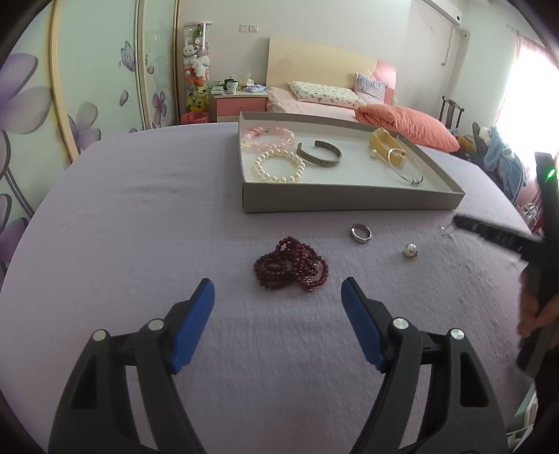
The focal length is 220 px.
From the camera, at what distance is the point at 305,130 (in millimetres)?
341

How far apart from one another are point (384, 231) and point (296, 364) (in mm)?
158

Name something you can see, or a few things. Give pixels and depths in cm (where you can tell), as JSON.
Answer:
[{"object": "loose pearl pendant", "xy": [409, 250], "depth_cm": 18.1}, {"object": "small pearl", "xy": [374, 153], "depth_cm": 31.4}, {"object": "silver ring", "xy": [361, 233]}, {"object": "white pearl bracelet", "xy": [278, 170]}, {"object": "pink bead bracelet", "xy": [269, 136]}, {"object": "dark red bead bracelet", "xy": [292, 269]}]

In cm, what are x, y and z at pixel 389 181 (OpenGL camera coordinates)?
(15.9, 6.8, -27.4)

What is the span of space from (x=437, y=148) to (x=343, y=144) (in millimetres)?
1369

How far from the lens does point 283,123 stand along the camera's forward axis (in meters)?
0.33

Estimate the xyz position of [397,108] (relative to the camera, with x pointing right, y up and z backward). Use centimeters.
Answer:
(84.6, 84.9, -117.5)

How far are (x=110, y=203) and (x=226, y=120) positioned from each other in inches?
70.75

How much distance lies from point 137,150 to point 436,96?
3.50 meters

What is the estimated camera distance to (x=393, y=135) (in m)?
0.37

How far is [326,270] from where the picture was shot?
16.2 centimetres

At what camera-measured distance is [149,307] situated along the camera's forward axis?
12.7 cm

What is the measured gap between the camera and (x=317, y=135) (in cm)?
34.0

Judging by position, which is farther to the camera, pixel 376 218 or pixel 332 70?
pixel 332 70

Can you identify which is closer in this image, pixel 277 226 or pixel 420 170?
pixel 277 226

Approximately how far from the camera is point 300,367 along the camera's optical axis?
0.11 meters

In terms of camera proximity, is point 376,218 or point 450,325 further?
point 376,218

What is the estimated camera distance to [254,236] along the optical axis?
7.17 inches
